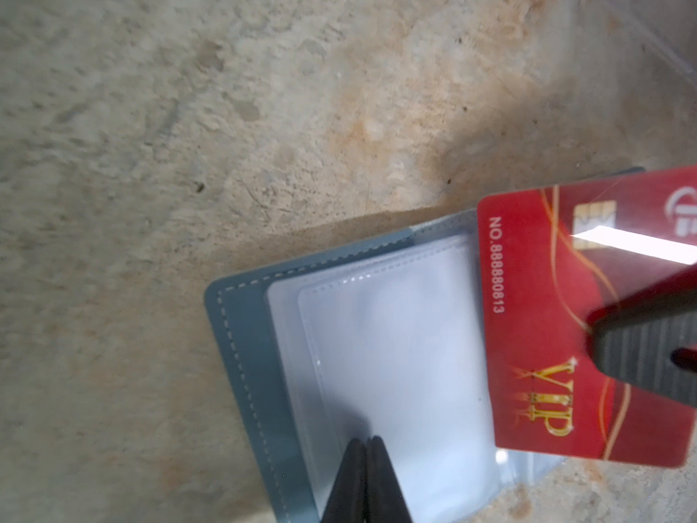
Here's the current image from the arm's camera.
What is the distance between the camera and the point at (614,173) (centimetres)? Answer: It's 12.0 cm away.
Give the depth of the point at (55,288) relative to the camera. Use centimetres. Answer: The point at (55,288) sits about 7.7 cm away.
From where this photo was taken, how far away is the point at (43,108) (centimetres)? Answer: 7.3 cm.
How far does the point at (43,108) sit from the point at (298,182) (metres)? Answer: About 0.056 m.
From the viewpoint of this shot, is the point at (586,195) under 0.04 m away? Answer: no
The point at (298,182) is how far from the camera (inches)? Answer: About 3.5 in.
